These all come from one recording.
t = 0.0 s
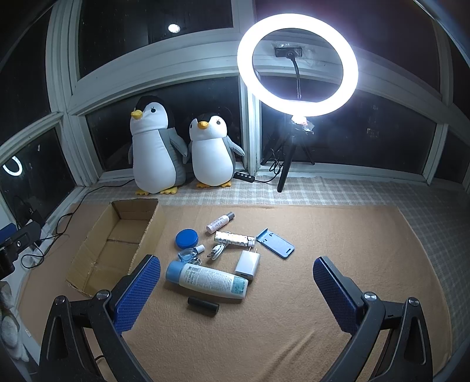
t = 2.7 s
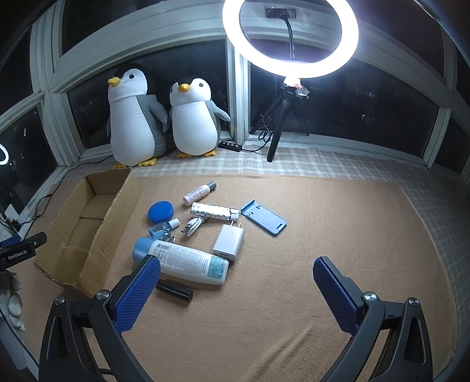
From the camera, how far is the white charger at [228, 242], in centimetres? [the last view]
around 25.3 centimeters
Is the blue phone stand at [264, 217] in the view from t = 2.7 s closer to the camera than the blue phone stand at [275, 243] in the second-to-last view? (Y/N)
Y
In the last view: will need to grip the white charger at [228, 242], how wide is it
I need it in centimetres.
around 3.7 centimeters
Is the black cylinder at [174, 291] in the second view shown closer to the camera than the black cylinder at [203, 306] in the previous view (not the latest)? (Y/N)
Y
